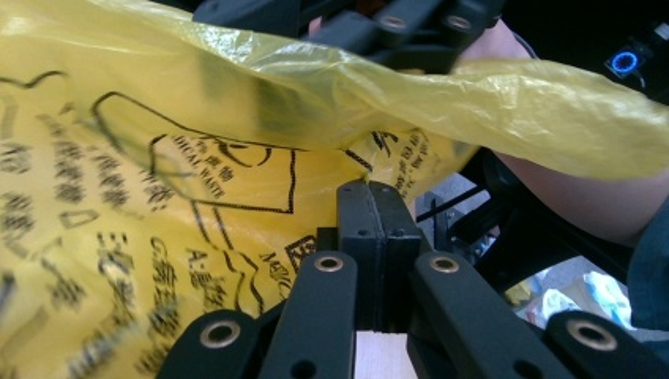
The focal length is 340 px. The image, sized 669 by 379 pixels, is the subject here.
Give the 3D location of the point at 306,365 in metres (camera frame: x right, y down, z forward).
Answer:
(-0.004, 0.026, 0.050)

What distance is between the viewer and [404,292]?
0.081m

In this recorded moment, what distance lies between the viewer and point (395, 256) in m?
0.079

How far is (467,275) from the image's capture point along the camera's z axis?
0.069 metres

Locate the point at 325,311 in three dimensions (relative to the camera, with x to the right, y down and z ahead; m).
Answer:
(-0.002, 0.021, 0.059)

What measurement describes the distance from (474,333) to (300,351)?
0.026 m

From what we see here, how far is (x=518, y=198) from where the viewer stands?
358 millimetres

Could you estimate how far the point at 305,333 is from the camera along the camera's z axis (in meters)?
0.055

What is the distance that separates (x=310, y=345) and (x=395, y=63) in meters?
0.069

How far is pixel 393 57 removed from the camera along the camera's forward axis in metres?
0.086

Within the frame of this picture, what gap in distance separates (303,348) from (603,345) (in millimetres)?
47

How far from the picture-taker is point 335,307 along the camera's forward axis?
6.0cm

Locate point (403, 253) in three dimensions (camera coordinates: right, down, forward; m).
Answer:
(0.016, 0.015, 0.079)

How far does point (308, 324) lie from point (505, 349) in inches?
1.17

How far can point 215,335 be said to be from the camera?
0.060 metres

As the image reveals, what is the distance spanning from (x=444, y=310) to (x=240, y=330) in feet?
0.116

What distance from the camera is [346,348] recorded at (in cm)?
5.2

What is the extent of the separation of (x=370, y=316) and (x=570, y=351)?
4.2 centimetres
